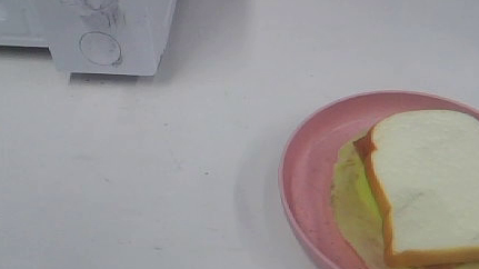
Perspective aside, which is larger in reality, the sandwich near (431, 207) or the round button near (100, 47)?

The sandwich.

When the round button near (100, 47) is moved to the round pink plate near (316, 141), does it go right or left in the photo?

Right.

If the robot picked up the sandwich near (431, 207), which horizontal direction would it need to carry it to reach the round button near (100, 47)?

Left.

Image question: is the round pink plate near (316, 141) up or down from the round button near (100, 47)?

Down.

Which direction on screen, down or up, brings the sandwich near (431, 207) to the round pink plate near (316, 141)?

Up.

